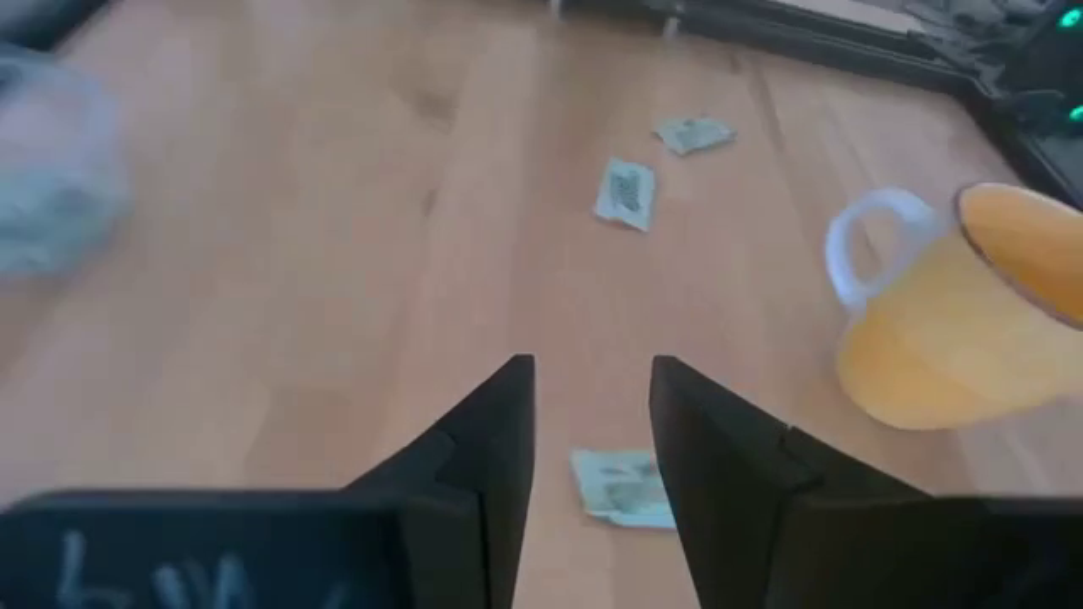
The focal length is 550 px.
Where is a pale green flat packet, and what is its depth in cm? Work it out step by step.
Location: (625, 488)
Edges: (621, 450), (621, 525)
Apparent size = 525 - 450 = 75 px
Physical size: about 3.0 cm
Distance = focal length * physical size / apparent size = 550 * 3.0 / 75 = 22.0 cm
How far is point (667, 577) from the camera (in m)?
0.205
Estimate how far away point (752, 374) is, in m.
0.276
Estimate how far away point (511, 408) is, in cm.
8.2
